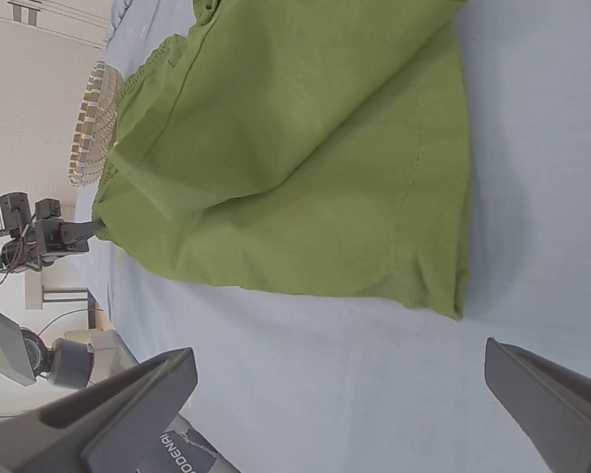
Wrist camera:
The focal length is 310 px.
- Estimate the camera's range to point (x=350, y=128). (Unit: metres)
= 0.147
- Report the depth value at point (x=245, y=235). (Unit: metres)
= 0.185
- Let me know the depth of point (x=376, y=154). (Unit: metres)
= 0.136
